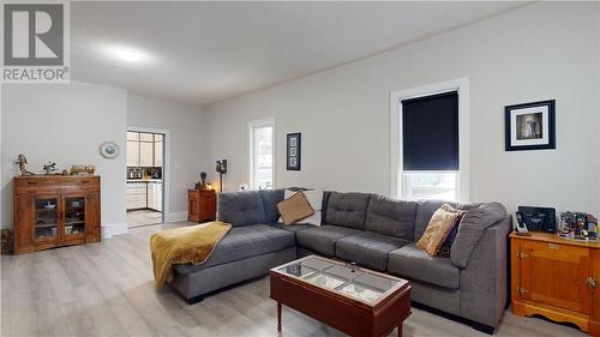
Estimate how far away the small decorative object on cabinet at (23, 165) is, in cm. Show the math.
Edge pixels: (19, 153), (29, 175)
Physical size ≈ 36.3 cm
Size in the image = √((29 − 19)² + (175 − 153)²) = 24 px
Focal length ≈ 290 px
Depth = focal length × physical size ÷ size in the image = 290 × 36.3 ÷ 24 = 438.6 cm
